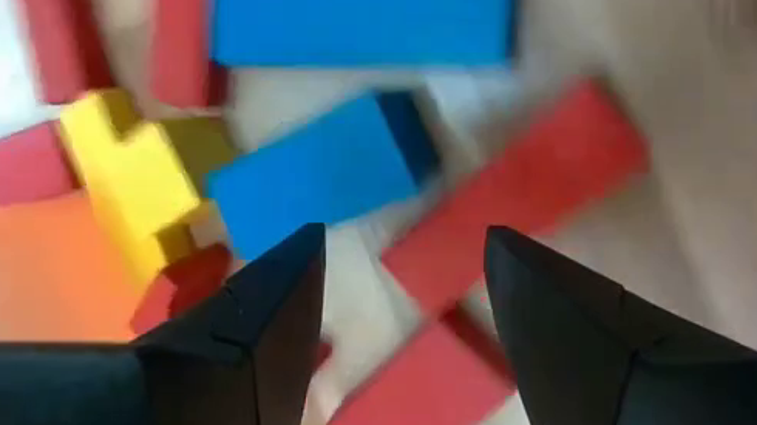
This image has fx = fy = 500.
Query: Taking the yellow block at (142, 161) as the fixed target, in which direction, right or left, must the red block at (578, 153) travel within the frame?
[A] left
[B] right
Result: A
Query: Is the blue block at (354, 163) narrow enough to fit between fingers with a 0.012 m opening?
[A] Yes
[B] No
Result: B
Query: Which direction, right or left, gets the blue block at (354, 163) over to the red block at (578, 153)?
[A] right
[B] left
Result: A
